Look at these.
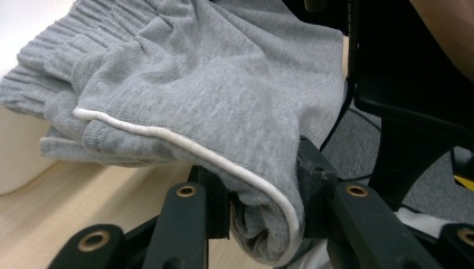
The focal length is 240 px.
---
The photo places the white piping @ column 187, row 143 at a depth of 0.088m.
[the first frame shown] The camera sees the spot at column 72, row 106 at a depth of 0.113m.
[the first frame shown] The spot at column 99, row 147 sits 0.092m from the camera.
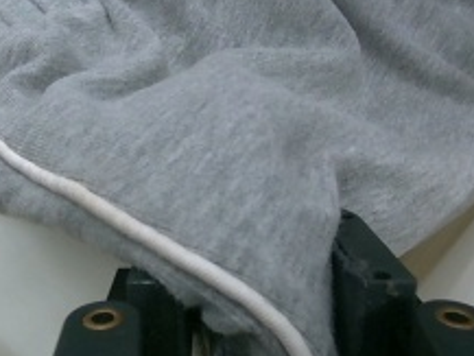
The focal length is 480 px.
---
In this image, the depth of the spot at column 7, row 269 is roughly 0.173m.
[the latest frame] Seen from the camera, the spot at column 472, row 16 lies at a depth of 0.152m.
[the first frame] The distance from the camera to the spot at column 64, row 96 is 0.120m.
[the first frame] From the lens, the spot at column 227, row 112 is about 0.093m away.
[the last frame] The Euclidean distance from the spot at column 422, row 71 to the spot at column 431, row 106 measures 0.012m.
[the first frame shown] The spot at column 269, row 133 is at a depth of 0.092m.
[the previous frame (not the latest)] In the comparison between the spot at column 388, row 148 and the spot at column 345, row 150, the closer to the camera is the spot at column 388, row 148.
